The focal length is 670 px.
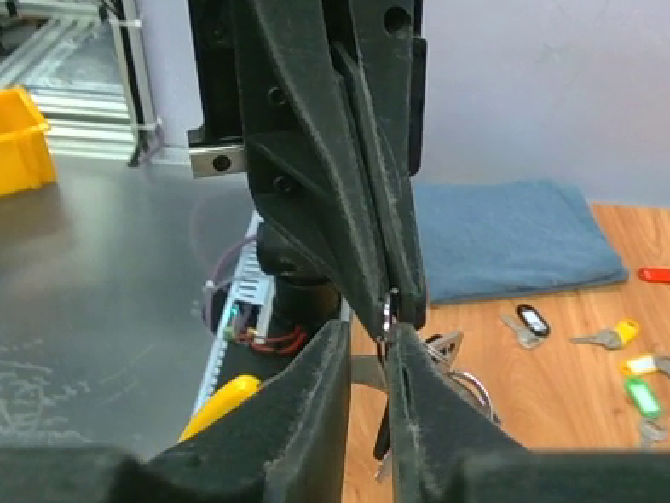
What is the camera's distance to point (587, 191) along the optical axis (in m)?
0.914

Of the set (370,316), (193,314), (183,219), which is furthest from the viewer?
(183,219)

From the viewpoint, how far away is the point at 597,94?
2.695 ft

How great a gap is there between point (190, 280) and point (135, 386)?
0.144 metres

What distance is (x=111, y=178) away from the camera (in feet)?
2.855

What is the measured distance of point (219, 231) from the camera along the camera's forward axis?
0.794m

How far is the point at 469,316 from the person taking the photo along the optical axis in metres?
0.695

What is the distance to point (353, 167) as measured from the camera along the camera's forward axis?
0.553ft

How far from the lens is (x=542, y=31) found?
0.779 m

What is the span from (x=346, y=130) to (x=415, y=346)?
0.068 m

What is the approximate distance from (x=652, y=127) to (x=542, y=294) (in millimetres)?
307

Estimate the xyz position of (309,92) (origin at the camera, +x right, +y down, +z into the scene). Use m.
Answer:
(-0.006, -0.040, 0.171)

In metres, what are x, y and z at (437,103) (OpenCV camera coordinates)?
(0.134, -0.193, 0.855)

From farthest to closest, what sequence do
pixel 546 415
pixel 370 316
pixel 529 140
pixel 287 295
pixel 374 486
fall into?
pixel 529 140 > pixel 287 295 > pixel 546 415 > pixel 374 486 > pixel 370 316

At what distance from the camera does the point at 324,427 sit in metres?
0.098

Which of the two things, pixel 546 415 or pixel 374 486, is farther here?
pixel 546 415

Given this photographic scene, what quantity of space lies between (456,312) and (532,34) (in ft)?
1.168

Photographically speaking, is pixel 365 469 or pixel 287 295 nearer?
pixel 365 469

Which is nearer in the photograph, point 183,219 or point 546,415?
point 546,415

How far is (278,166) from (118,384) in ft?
1.575

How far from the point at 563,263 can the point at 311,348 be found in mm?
659

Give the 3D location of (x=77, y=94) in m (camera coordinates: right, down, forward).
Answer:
(-0.383, -0.235, 1.028)

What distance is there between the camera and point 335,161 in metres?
0.169
